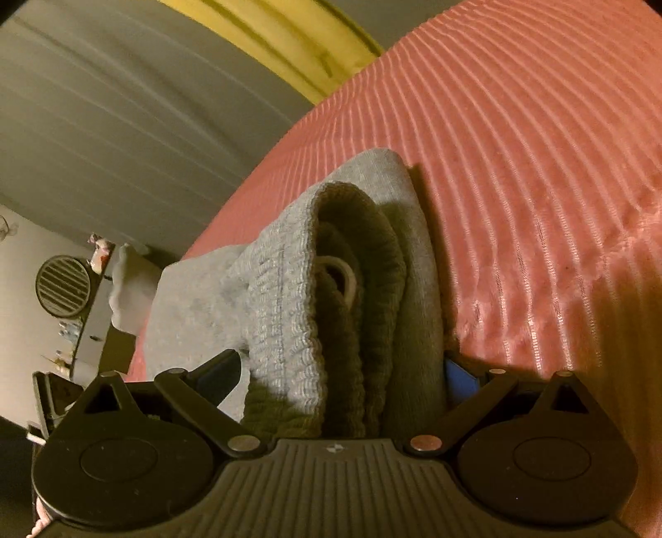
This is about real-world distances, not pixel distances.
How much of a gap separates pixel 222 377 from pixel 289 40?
45.02 inches

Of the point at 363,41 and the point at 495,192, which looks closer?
the point at 495,192

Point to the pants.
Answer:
[194, 306]

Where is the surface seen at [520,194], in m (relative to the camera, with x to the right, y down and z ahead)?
(0.097, -0.045, 0.134)

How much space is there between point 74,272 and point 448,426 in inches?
123.03

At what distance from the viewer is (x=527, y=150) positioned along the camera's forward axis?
13.6 cm

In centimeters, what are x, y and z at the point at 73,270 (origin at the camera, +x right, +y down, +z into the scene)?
(-239.6, -9.1, 204.9)

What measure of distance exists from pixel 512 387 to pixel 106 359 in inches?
90.91

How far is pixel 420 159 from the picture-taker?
0.202m

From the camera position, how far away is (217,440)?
2.22 inches

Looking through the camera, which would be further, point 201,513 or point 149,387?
point 149,387

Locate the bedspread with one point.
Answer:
[516, 165]

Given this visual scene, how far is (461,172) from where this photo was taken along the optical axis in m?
0.170

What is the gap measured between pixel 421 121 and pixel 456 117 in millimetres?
37

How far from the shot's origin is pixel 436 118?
0.206m

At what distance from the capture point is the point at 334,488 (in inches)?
1.77

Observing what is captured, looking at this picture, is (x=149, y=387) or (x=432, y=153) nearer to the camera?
(x=149, y=387)

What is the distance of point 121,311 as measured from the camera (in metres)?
1.610

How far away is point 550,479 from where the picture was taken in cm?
3.8
